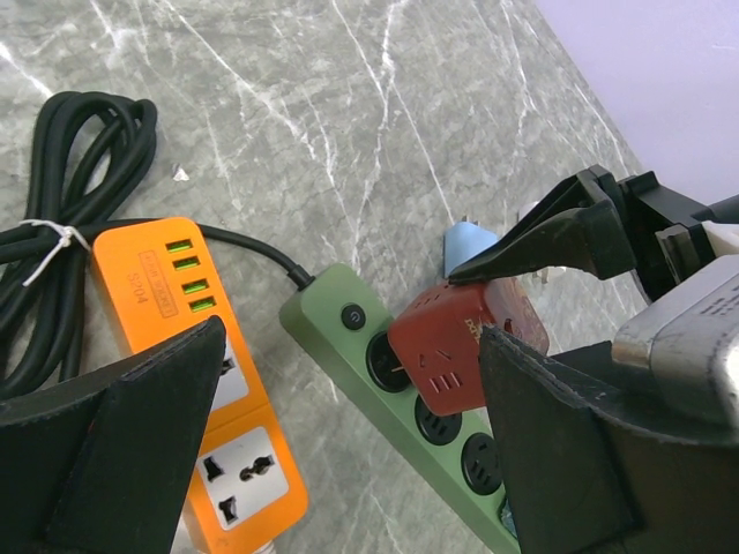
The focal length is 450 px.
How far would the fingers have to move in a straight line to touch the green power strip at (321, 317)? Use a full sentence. Measured at the fingertips, my distance to the green power strip at (321, 317) is 10.6 centimetres.
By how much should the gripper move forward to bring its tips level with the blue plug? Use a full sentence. In the gripper's forward direction, the gap from the tips to the blue plug measures 16.5 centimetres.
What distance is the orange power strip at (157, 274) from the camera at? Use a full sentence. In this image, the depth of the orange power strip at (157, 274) is roughly 21.1 centimetres.
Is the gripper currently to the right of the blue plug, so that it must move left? No.
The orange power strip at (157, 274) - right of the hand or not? No.
